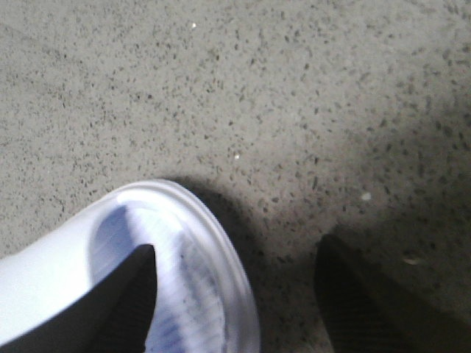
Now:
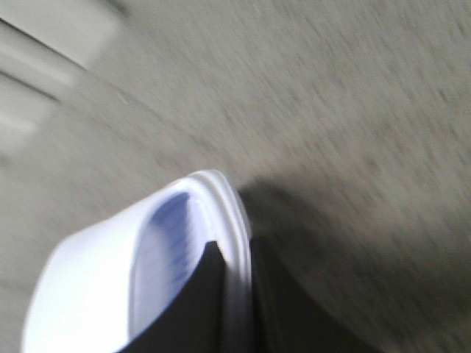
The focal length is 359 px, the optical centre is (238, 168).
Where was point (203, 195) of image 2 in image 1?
moved
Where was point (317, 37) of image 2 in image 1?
out of view
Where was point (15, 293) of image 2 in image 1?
out of view
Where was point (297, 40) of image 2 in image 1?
out of view
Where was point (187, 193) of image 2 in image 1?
moved
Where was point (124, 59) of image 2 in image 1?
out of view
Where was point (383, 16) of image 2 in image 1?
out of view
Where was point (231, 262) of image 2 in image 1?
moved
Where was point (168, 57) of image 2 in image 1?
out of view
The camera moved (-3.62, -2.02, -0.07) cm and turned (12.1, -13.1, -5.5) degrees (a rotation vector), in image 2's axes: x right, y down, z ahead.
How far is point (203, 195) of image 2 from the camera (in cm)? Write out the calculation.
In image 1: it moved, so can't triangulate
Estimated depth ≈ 13.1 cm
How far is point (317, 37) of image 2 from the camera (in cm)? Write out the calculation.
In image 1: out of view, so can't triangulate
Estimated depth ≈ 24.7 cm
